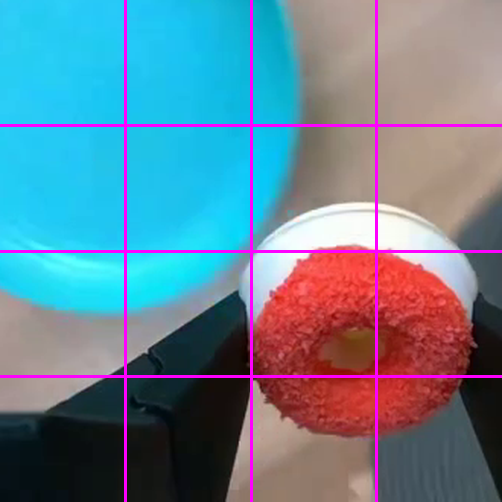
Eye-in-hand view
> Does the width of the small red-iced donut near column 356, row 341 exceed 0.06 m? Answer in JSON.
{"value": false}
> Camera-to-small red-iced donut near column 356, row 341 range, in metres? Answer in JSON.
{"value_m": 0.088}
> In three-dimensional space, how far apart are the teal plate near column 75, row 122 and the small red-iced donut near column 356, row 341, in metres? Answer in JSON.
{"value_m": 0.198}
